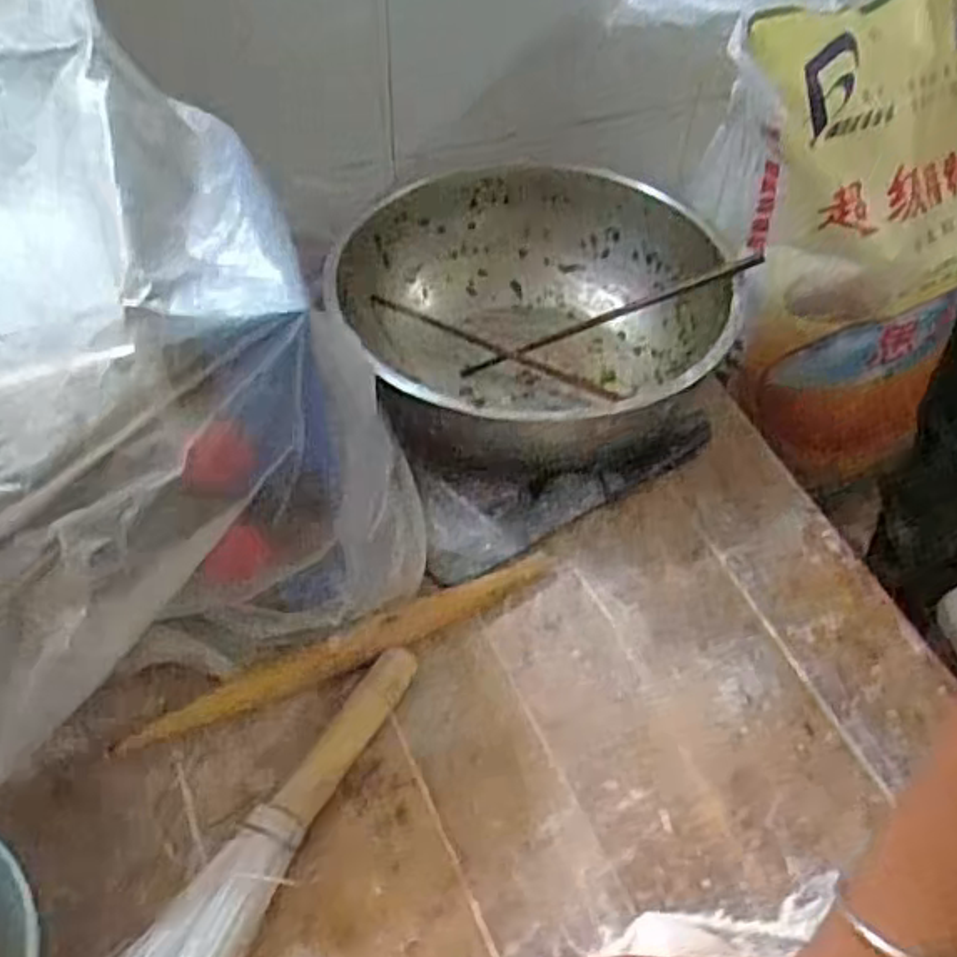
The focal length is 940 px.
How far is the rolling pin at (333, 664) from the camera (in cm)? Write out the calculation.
Edge pixels: (114, 749), (554, 564)
Real size ≈ 30.6 cm
Size in pixels = √((554 - 114)² + (749 - 564)²) = 477 px
Depth = focal length × real size / size in pixels = 940 × 30.6 / 477 = 60.3 cm
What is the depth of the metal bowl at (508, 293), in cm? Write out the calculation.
Edge pixels: (326, 279), (738, 279)
Real size ≈ 32.2 cm
Size in pixels = 738 - 326 = 412 px
Depth = focal length × real size / size in pixels = 940 × 32.2 / 412 = 73.5 cm
